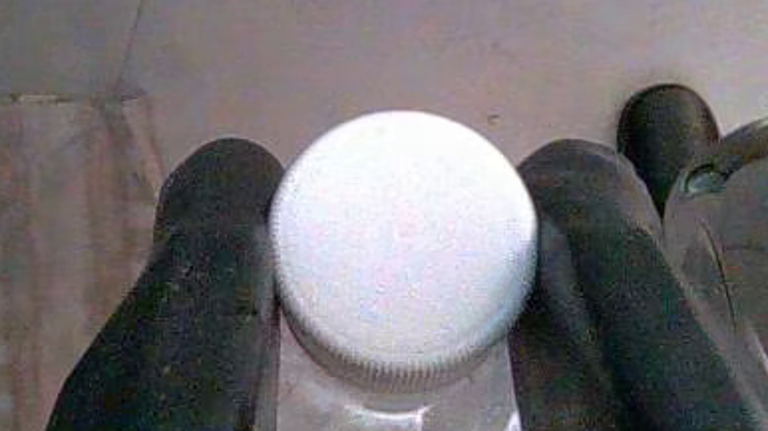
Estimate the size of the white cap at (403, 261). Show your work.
Real size: about 2.9 cm
Endpoints: (403, 112), (403, 390)
Size in pixels = 390 - 112 = 278 px
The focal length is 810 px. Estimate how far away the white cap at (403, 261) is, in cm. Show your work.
Depth = focal length * real size / size in pixels = 810 * 2.9 / 278 = 8.4 cm
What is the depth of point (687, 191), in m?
0.315
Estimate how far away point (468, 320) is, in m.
0.081
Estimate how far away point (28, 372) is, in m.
0.765
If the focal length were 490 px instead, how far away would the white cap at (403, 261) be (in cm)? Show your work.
Depth = focal length * real size / size in pixels = 490 * 2.9 / 278 = 5.1 cm
